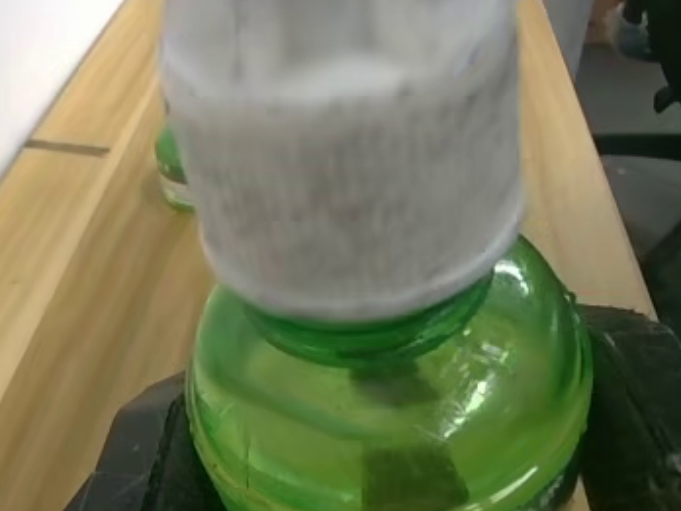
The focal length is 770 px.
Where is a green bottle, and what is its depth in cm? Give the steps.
Pixel: (421, 431)
Edges: (211, 474), (585, 414)
Size in pixels = sqrt((585 - 211)^2 + (474 - 414)^2) = 379 px
Real size: about 3.7 cm
Distance from the camera = focal length * real size / size in pixels = 770 * 3.7 / 379 = 7.5 cm
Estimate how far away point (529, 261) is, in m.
0.079
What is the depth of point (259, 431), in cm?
7.3
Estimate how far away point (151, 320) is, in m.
0.274
